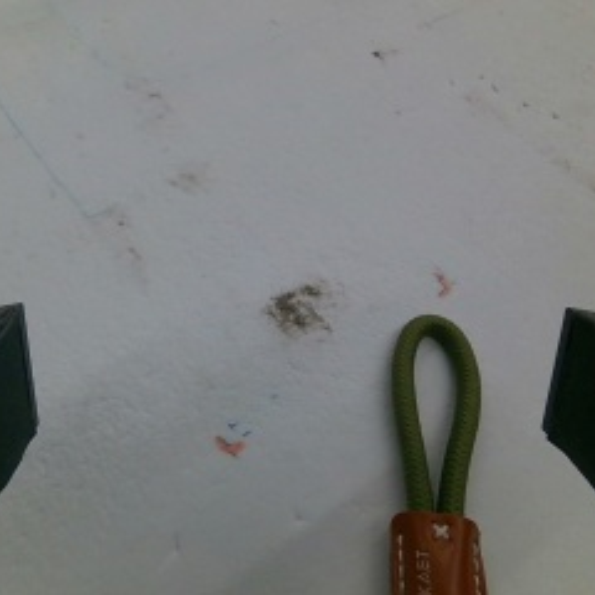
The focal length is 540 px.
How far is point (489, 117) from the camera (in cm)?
25.1
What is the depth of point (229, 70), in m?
0.262
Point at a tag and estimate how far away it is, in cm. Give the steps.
Pixel: (435, 546)
Edges: (390, 552), (479, 552)
Size in the image = 479 - 390 = 89 px
True size: about 2.3 cm
Depth = focal length * true size / size in the image = 540 * 2.3 / 89 = 14.0 cm
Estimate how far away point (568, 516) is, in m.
0.159
